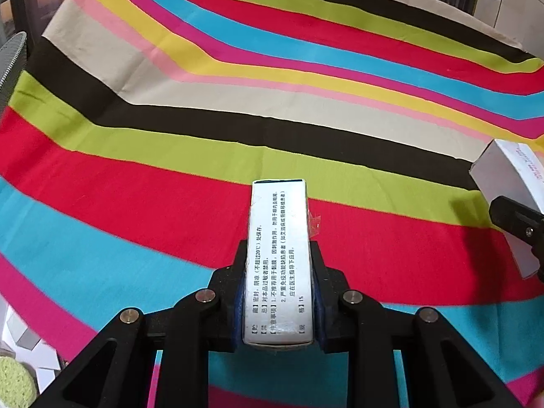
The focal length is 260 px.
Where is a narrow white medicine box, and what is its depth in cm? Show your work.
Position in the image: (279, 258)
Edges: (246, 264), (311, 264)
Size in the image = 311 - 246 = 65 px
True size ≈ 2.5 cm
Depth = focal length * true size / size in the image = 260 * 2.5 / 65 = 10.0 cm
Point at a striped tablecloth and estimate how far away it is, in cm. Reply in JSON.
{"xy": [239, 100], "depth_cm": 25.7}
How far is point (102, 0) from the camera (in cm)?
20.7
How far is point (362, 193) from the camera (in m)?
0.179
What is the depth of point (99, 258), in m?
0.130
